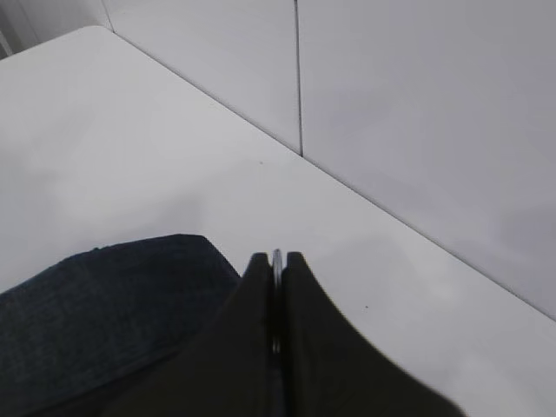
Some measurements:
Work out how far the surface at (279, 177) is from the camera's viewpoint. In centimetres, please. Close to 44.2 centimetres.
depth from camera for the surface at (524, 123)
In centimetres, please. 25.9 centimetres.
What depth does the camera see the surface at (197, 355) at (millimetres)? Somewhere near 73 millimetres.
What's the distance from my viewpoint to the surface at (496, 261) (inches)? About 13.4 inches.
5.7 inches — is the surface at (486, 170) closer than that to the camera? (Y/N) N
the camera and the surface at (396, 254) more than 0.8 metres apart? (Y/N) N
